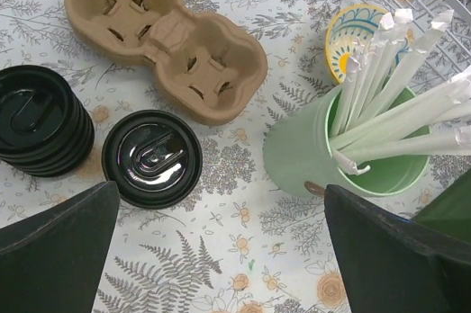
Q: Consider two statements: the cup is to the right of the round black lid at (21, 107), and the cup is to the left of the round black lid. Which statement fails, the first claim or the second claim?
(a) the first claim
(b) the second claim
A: (b)
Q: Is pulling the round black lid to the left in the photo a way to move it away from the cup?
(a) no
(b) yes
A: (b)
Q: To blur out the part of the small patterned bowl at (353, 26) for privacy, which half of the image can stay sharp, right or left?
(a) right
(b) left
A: (b)
